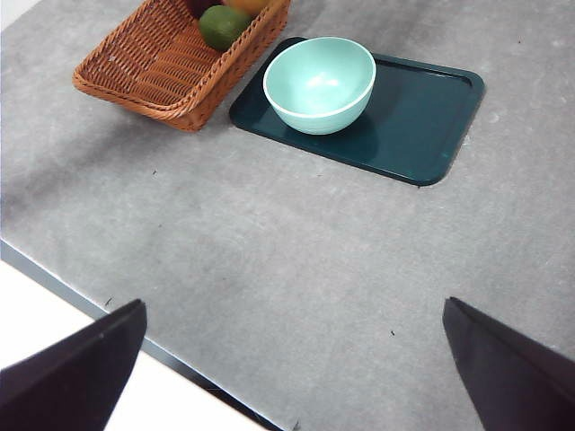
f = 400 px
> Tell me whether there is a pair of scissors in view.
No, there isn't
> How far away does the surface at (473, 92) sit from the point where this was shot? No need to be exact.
Seen from the camera, the surface at (473, 92) lies at a depth of 18 in.
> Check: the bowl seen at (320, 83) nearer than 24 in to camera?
Yes
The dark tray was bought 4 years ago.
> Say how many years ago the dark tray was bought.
The dark tray was bought 4 years ago.
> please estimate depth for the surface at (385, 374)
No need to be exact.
The camera is separated from the surface at (385, 374) by 13 in.
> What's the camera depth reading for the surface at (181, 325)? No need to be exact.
From where the picture was taken, the surface at (181, 325) is about 15 in away.
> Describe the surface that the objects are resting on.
A grey, stone-like tabletop
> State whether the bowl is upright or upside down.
Upright
